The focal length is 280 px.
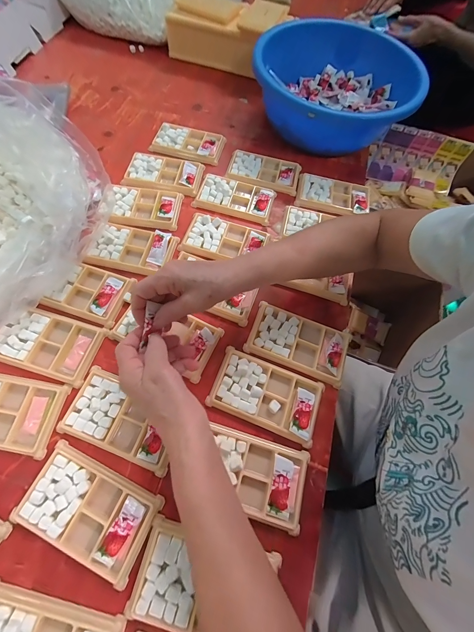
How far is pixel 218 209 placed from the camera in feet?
1.568

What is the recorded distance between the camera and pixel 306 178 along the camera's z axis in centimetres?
51.0

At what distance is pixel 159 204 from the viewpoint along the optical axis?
0.476 m

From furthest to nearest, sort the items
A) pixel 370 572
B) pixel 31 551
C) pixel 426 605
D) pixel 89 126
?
pixel 89 126, pixel 370 572, pixel 31 551, pixel 426 605

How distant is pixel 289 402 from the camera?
1.235ft

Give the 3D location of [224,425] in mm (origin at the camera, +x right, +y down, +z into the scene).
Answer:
(-15, 133, 365)

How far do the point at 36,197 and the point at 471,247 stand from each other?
0.539m

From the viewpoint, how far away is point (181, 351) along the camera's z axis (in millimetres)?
339

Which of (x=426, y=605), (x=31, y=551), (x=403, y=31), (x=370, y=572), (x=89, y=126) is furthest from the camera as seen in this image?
(x=403, y=31)

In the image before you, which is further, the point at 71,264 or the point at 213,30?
the point at 213,30

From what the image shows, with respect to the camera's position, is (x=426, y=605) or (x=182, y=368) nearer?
(x=426, y=605)

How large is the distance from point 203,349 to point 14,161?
0.390 metres

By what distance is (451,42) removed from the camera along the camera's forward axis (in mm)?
700

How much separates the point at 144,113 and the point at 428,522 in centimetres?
74.6

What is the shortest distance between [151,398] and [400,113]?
564 mm

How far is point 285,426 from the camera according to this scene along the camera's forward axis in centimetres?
36.8

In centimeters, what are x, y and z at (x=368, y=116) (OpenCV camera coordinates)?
(21.2, -32.4, 42.8)

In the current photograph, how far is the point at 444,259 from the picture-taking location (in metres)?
0.275

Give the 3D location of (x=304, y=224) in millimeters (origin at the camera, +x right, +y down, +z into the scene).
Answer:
(115, -158, 471)

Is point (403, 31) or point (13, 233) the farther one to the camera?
point (403, 31)

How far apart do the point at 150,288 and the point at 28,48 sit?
0.778m

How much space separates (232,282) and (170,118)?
48.6cm

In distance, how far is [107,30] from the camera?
63.3 cm
